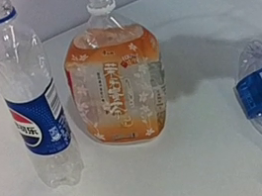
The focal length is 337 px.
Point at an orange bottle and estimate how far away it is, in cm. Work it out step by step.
Pixel: (116, 84)
Opposite edges: (65, 75), (162, 60)
Size in the image = √((162 − 65)² + (75 − 60)²) = 98 px
Physical size ≈ 11.3 cm
Depth = focal length × physical size / size in the image = 337 × 11.3 / 98 = 38.9 cm
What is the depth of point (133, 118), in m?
0.406
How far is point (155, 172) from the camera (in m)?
0.388
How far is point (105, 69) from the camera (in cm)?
37.2
